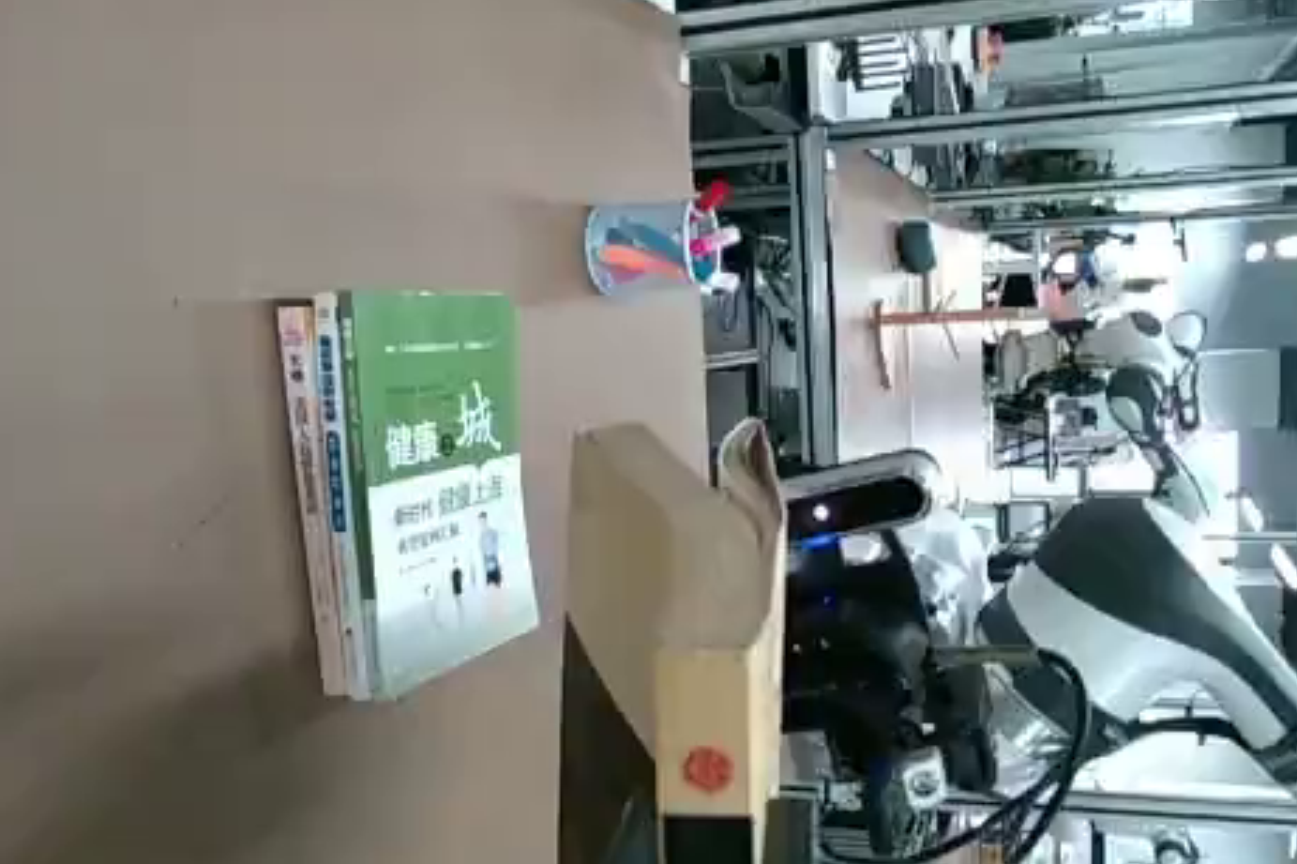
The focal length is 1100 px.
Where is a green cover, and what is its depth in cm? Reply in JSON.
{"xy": [431, 358], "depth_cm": 67.7}
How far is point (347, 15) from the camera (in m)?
0.669
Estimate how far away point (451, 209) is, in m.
0.779
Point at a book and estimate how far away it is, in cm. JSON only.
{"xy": [294, 319], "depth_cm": 61.2}
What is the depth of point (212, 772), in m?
0.568
